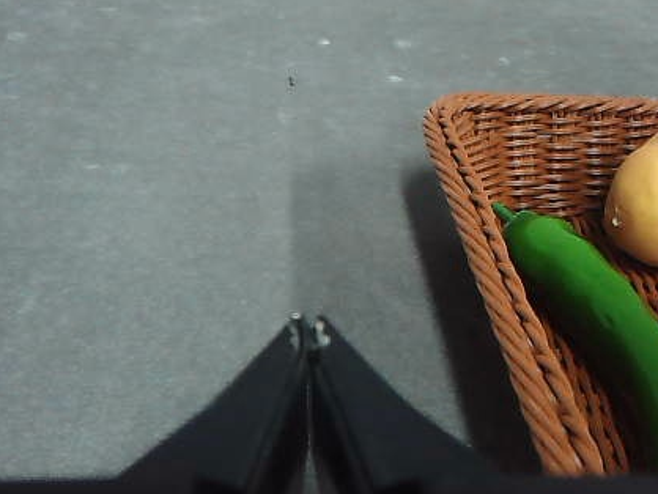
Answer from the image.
Question: I want to know how far the pepper at pixel (x=606, y=329) is from the camera.
Answer: about 26.2 cm

Question: For my depth test, please say which of the point at (x=454, y=165) and the point at (x=339, y=139) is the farther object.
Answer: the point at (x=339, y=139)

Question: What's the range from the camera to the wicker basket at pixel (x=498, y=266)?
Answer: about 25.4 cm

